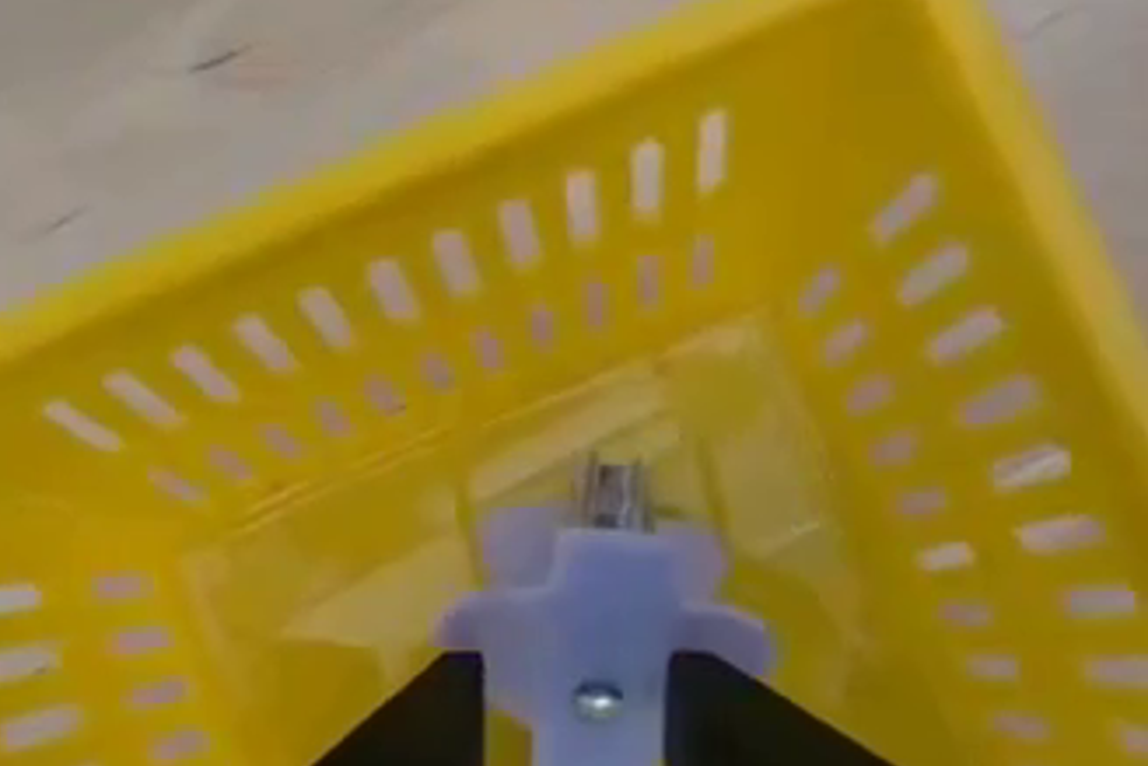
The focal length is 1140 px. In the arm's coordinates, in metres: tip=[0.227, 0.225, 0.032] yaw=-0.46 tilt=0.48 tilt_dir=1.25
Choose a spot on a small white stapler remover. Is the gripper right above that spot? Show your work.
Small white stapler remover: at (589, 704)
Going straight down, the gripper lands at: (568, 699)
Gap right in the picture ≈ 0.002 m
Gap up in the picture ≈ 0.000 m
Picture right, in the arm's axes = (cos(yaw), sin(yaw)) = (cos(-0.46), sin(-0.46)) = (0.896, -0.444)
Picture up, in the arm's axes = (-sin(yaw), cos(yaw)) = (0.444, 0.896)
Move = gap right * picture right + gap up * picture up = 0.002 * (0.896, -0.444) + 0.000 * (0.444, 0.896) = (0.002, -0.001) m
Goal = tip + move = (0.227, 0.225) + (0.002, -0.001) = (0.229, 0.224) m
Length of the move = sqrt(0.002^2 + (-0.001)^2) = 0.002 m
Lined up (within 0.02 m)? 0.002 < 0.02, so yes
